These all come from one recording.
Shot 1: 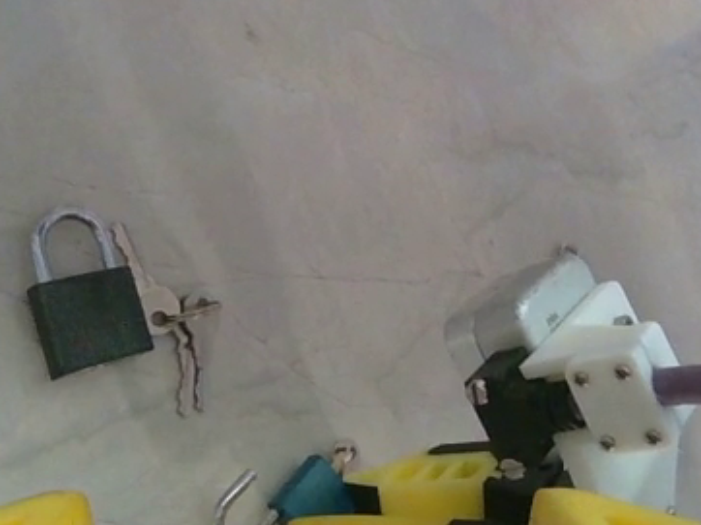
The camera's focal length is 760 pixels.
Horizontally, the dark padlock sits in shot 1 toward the left.
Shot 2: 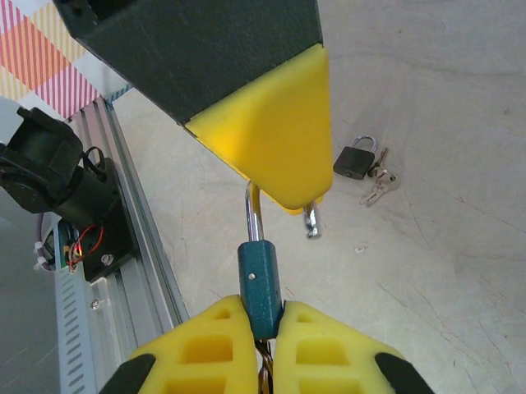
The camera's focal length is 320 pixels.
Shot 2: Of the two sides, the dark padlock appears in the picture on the right.
